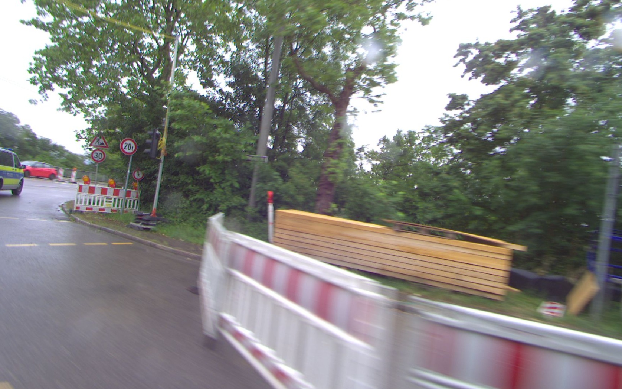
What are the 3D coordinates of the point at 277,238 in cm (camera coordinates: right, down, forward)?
(-82, 102, 882)

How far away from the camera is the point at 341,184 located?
1132cm

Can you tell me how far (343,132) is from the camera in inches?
423

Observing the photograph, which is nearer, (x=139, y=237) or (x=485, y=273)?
(x=485, y=273)

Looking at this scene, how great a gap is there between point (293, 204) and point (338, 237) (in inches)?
103

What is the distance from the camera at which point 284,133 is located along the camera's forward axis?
16761 millimetres

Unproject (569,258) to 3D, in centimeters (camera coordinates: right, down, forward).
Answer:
(623, 149, 876)

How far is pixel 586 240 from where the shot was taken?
839 centimetres

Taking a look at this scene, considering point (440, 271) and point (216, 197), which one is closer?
point (440, 271)

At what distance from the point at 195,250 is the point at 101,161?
11215mm

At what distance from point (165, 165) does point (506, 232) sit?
10945 millimetres

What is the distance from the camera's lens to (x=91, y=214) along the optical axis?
14.7 m

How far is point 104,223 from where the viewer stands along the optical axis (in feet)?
40.1

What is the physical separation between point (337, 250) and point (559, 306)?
4.62 meters

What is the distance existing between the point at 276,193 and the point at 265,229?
41.6 inches

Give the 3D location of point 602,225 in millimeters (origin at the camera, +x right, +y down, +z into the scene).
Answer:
(6121, 622, 7640)

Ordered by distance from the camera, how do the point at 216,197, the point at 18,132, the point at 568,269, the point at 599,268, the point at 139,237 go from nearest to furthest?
the point at 599,268 < the point at 568,269 < the point at 139,237 < the point at 216,197 < the point at 18,132

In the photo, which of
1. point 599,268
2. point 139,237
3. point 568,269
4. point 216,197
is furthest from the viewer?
point 216,197

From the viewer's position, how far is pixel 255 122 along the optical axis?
1414cm

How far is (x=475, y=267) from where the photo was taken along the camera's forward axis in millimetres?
7114

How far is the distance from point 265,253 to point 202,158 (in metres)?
4.79

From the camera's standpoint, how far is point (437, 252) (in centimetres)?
740

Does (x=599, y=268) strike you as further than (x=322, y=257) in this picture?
No
